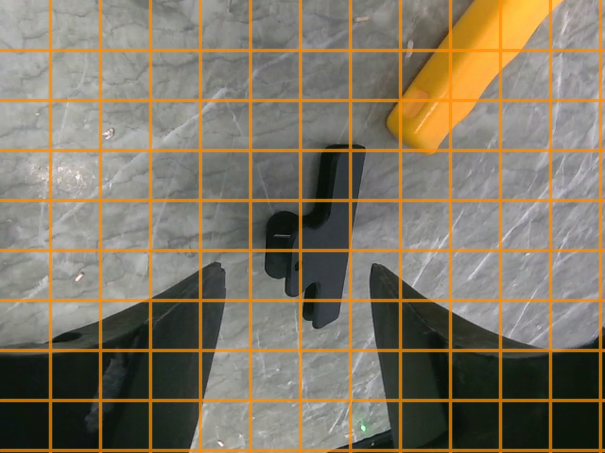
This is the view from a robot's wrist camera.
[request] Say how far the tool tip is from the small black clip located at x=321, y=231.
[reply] about 30 mm
